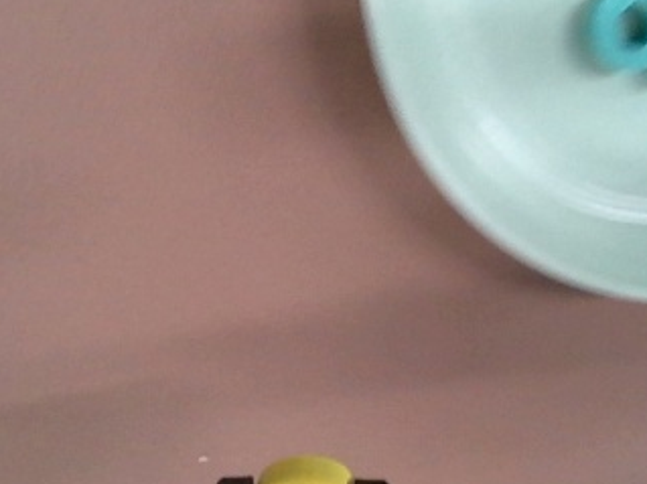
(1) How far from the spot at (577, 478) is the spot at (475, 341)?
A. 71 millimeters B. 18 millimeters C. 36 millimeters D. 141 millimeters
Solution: A
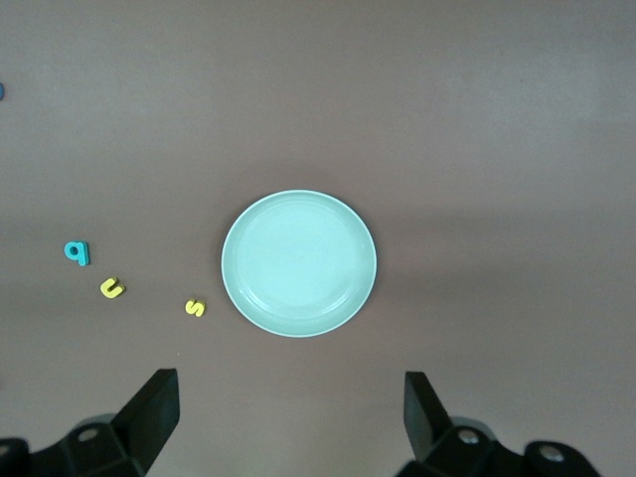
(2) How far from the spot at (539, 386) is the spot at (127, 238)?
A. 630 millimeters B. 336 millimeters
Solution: A
